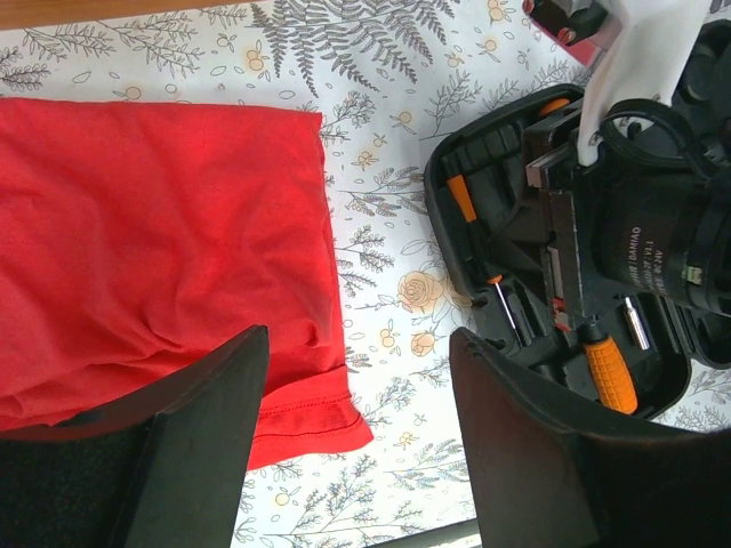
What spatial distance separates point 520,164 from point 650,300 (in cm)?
14.8

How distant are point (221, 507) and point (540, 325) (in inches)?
10.47

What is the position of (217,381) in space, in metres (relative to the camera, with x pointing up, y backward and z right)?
(-0.023, -0.099, -0.034)

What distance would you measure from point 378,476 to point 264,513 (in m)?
0.082

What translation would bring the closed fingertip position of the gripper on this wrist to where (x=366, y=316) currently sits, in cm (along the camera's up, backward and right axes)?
(-0.7, -16.1, 0.2)

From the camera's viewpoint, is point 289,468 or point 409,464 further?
point 409,464

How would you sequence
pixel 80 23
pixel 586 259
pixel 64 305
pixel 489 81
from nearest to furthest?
pixel 586 259 → pixel 64 305 → pixel 80 23 → pixel 489 81

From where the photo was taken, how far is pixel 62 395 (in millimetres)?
244

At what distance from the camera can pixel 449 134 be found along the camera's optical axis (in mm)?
319

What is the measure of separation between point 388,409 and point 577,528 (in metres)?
0.257

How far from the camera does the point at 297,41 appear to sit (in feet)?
0.960

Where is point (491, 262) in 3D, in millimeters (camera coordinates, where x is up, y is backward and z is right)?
(12, -296, 82)

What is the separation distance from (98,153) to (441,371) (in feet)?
0.854

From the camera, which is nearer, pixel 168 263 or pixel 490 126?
pixel 168 263

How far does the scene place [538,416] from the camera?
0.252ft

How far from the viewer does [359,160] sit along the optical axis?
305 mm

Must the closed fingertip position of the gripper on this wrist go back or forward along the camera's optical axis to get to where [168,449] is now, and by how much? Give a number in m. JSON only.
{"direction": "back", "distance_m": 0.074}

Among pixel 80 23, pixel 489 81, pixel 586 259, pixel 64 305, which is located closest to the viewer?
pixel 586 259

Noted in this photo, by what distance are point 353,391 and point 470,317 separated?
0.329ft

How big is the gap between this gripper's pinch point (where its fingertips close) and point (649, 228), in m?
0.117

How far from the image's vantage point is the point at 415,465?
0.322 metres

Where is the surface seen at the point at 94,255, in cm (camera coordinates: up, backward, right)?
(1.4, -24.4, -15.2)

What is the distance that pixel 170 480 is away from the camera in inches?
3.00

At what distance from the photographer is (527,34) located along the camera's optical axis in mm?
331

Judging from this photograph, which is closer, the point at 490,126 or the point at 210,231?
the point at 210,231

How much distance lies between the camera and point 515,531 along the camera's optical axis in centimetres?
8.6

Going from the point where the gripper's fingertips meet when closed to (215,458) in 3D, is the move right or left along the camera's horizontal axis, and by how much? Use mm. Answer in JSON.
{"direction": "left", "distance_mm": 30}
